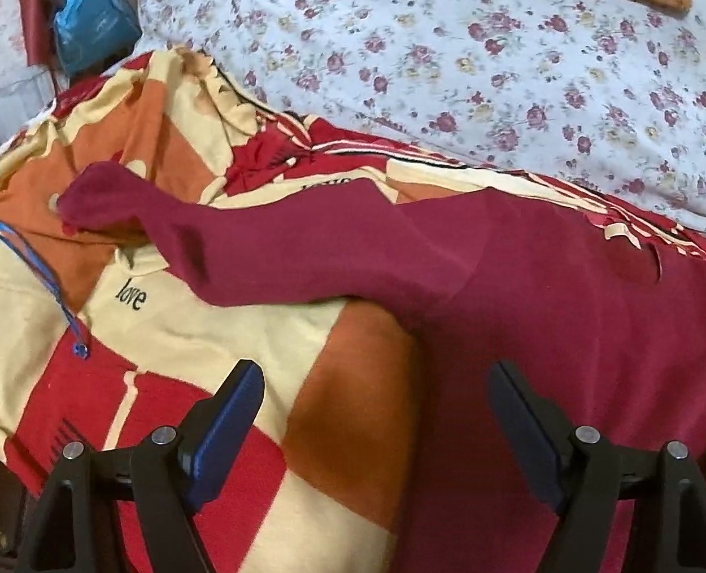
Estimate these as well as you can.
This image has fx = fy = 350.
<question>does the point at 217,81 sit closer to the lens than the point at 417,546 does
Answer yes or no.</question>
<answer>No</answer>
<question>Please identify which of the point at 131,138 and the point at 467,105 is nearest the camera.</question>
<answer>The point at 131,138</answer>
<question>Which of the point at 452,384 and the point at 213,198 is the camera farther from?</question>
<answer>The point at 213,198</answer>
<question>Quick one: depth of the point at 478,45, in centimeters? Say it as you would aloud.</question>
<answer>Thirty-three centimetres</answer>
